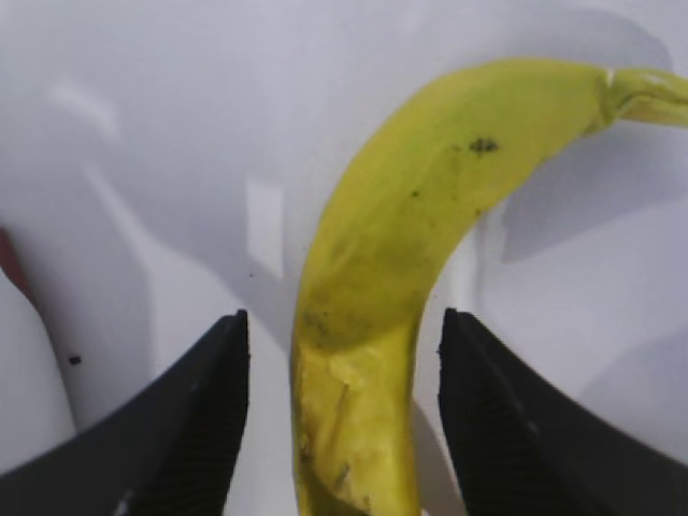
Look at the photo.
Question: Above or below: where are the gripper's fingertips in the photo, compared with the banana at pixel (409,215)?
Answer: The gripper's fingertips appear below the banana at pixel (409,215) in the photo.

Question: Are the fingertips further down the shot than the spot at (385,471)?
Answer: No.

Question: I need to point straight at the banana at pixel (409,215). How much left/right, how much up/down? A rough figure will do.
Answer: Roughly 0.01 m right and 0.03 m up.

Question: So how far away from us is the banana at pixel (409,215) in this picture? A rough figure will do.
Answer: The depth is 0.11 m.

